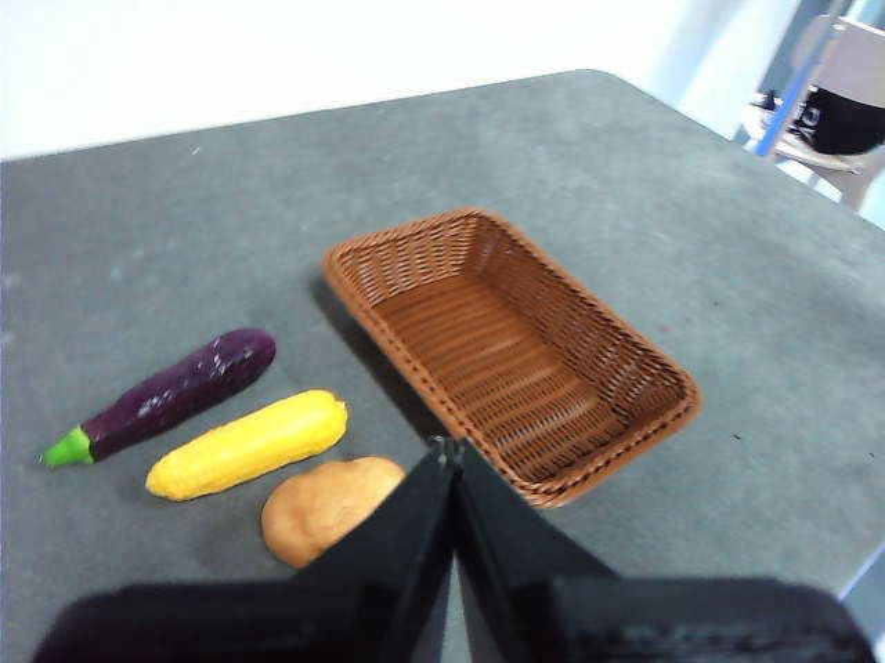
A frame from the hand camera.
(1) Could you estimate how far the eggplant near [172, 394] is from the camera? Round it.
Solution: Approx. 45 cm
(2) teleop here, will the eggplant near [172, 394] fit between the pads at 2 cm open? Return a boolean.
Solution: False
